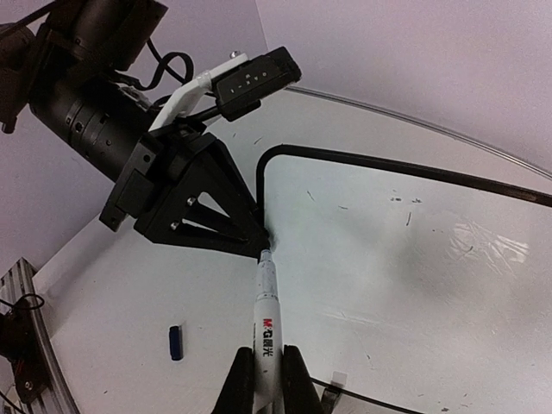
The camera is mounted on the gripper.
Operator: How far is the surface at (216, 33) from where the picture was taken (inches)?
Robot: 22.7in from the camera.
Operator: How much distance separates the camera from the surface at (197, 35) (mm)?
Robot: Somewhere near 547mm.
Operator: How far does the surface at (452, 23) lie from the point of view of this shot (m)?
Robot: 0.361m.
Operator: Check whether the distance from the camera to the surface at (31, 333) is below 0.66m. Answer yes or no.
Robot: Yes.
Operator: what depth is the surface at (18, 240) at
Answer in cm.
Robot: About 43.4cm from the camera.
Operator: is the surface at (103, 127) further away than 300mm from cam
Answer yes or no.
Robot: No.
